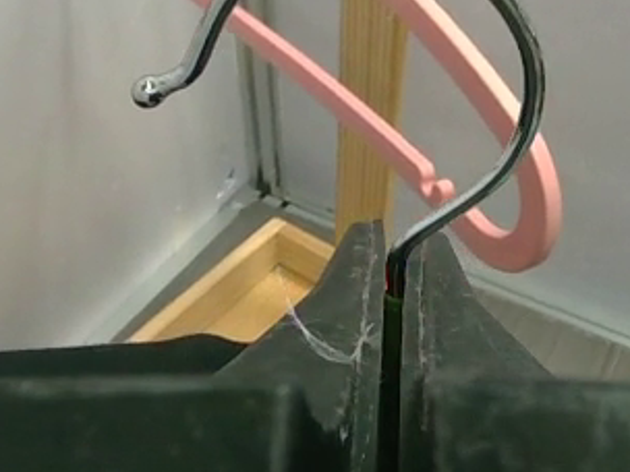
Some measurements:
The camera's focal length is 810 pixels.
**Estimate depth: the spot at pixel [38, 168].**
66.2 centimetres.

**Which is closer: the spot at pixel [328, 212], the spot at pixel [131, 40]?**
The spot at pixel [131, 40].

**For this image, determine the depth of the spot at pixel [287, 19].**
80.5 centimetres.

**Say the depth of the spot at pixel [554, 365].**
73.2 centimetres.

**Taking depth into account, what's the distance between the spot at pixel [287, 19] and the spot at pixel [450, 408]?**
79.7 centimetres.

